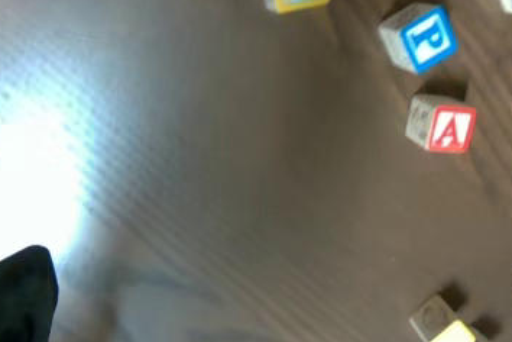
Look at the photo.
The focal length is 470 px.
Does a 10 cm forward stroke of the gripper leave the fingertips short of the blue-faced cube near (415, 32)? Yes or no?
Yes.
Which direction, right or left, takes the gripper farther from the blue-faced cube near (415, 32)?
Left.
